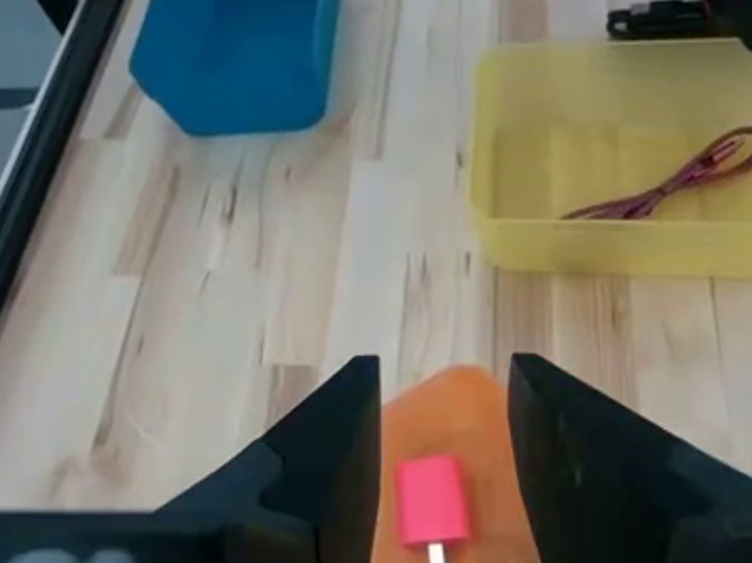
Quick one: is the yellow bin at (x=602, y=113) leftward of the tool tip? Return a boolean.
False

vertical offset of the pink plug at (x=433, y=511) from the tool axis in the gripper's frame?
Down: 162 millimetres

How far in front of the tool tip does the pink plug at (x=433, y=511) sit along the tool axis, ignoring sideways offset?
168 millimetres

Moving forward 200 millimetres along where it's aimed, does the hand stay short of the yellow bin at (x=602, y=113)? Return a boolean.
True

